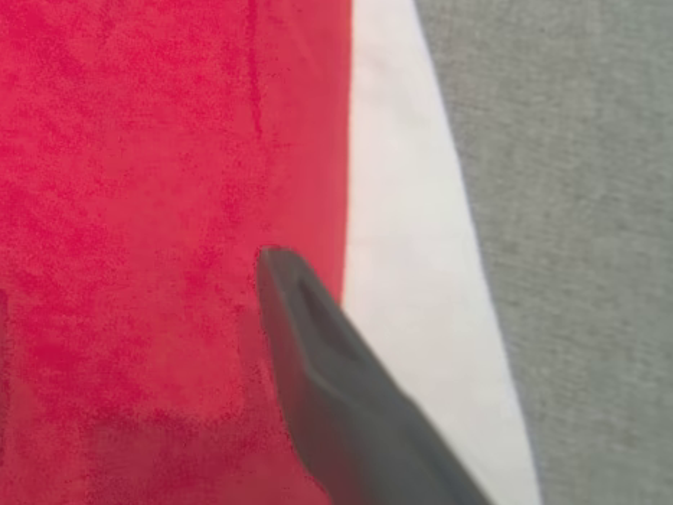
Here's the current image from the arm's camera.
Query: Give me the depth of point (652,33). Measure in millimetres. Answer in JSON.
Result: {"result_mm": 206}
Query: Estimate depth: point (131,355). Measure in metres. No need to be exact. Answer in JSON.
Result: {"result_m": 0.12}
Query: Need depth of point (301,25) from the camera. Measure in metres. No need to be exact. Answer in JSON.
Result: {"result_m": 0.15}
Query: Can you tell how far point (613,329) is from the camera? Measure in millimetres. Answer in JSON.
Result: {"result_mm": 173}
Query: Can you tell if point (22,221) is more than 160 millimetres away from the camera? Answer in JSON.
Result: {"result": false}
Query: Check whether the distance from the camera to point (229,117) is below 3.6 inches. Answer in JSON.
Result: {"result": false}
